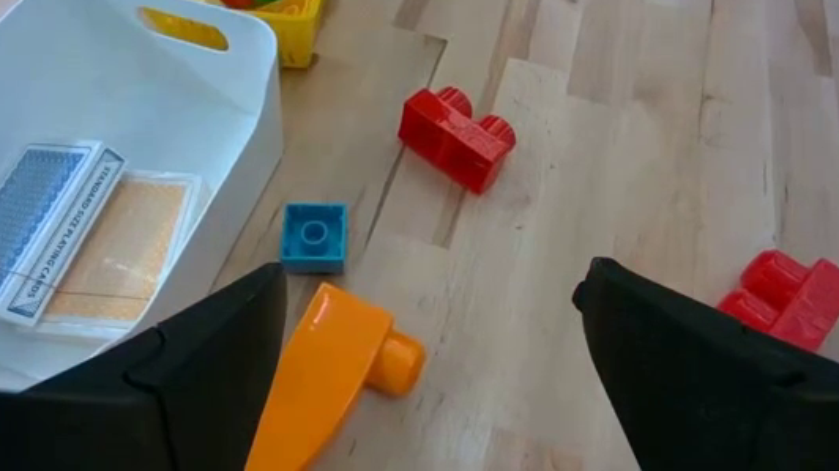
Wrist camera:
- How far is the orange block located at x=336, y=366 from where the picture was taken? Roughly is fine.
- About 22 cm.
- Determine whether the red block located at x=454, y=140 is narrower than 6 cm.
- Yes.
- Width of the small blue block located at x=313, y=237 please. Roughly is fine.
- About 3 cm.
- Along its longest axis, how long is the red block located at x=454, y=140? Roughly is fine.
- About 6 cm.
- what is distance of the small blue block located at x=313, y=237 to the camera
Roughly is fine.
- About 27 cm.
- Could you tell me how far apart the orange block located at x=336, y=366 and the small blue block located at x=313, y=237 really are? Roughly is fine.
- About 7 cm.
